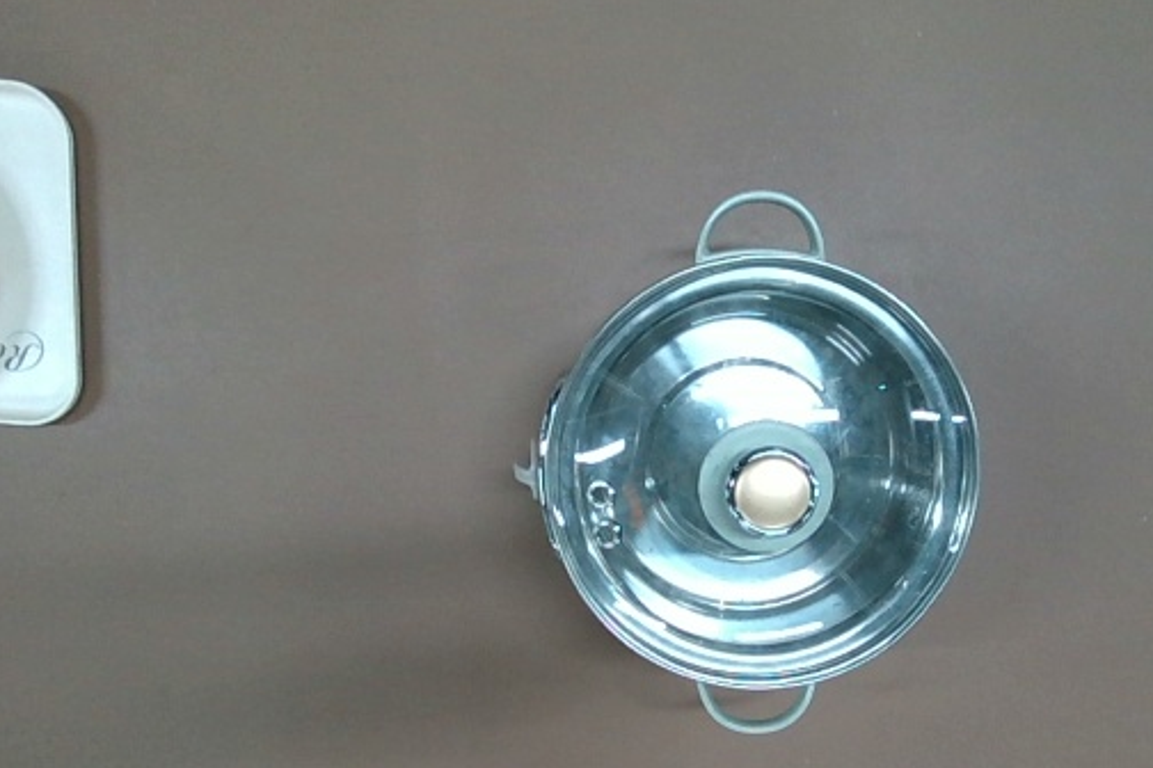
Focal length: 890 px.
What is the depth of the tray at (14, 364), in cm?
57.2
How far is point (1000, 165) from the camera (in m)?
0.590
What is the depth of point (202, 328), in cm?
59.5
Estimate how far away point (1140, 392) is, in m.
0.615
